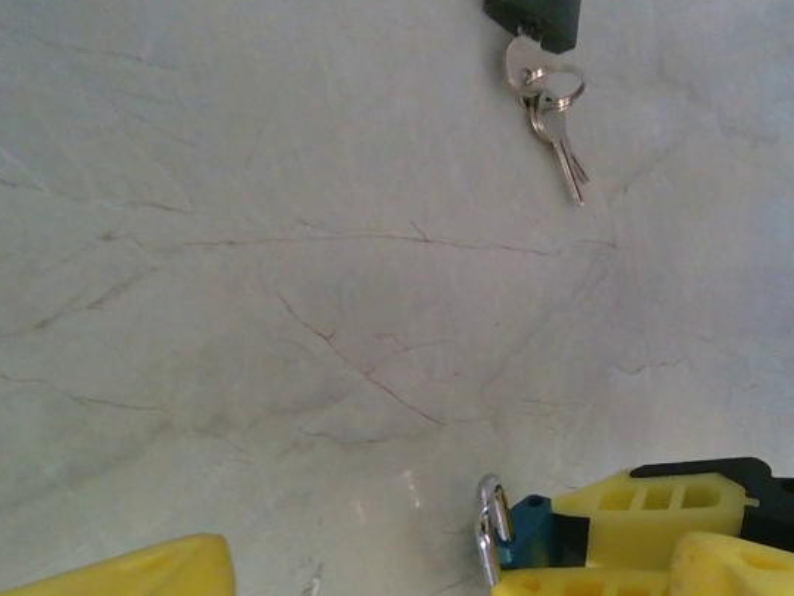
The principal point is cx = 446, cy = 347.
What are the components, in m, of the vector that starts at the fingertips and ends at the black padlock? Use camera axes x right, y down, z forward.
0.024, -0.130, 0.071
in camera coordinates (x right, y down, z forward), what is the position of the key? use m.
0.038, -0.064, 0.190
